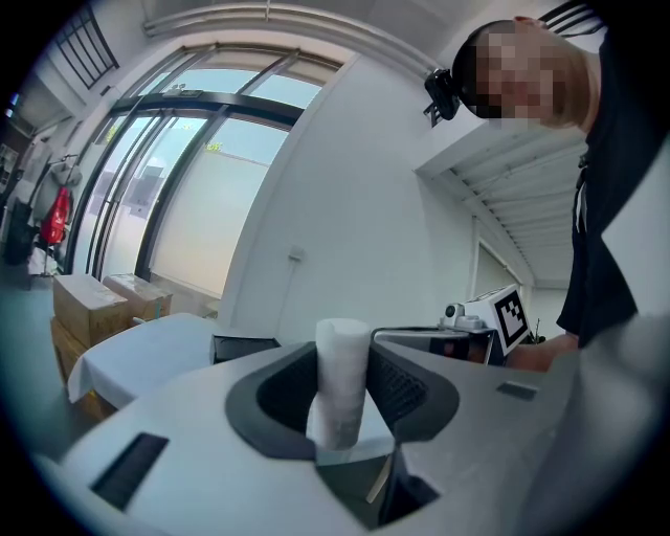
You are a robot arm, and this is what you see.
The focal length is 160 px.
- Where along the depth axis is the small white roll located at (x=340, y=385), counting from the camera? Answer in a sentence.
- The depth is 0.083 m.
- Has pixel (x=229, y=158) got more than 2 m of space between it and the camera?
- nope
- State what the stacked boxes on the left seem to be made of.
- Brown cardboard
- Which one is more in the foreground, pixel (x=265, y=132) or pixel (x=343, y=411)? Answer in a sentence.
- Pixel (x=343, y=411) sits closer.
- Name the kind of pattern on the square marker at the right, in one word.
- Checkered
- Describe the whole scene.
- A gripper holds a white cylindrical roll in a bright, white-walled room, seen through a fisheye lens. Large dark-framed windows or doors, a cloth-covered table and some boxes are on the left. A person in dark clothing with a blurred face leans in from the right, near a device with a black-and-white marker.
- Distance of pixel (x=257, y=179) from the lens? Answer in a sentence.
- The depth is 1.218 m.
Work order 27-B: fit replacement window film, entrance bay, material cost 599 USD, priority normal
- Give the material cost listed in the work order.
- 599 USD
